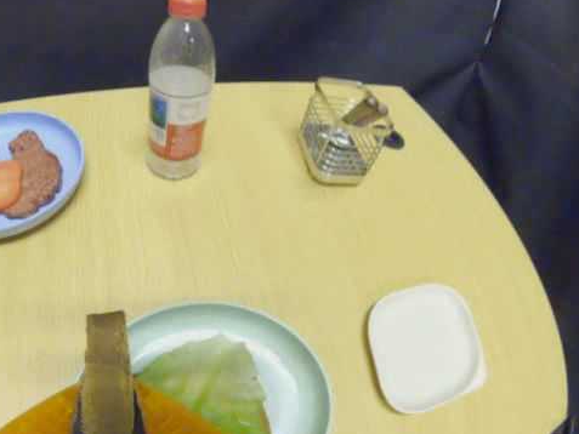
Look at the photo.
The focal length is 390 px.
Report the depth value at the blue plate at pixel x=56, y=148. In mm, please.
=> 399 mm
Tell me the distance between the camera and pixel x=295, y=317. In mm, please.
=> 362 mm
Is the small white square tray at pixel x=424, y=346 further back in the scene than the pale green plate at pixel x=299, y=366? Reply YES or NO.
=> YES
So how far away from us is pixel x=329, y=81 in this picture, in mm?
=> 471 mm
So how far away from us is pixel x=336, y=244 in this picture, in mm?
=> 440 mm
What's the depth of pixel x=89, y=38 in this frame, in mm?
=> 525 mm
Taking pixel x=248, y=403 as the closer one, how much farther is pixel x=330, y=309, in mm?
=> 109 mm
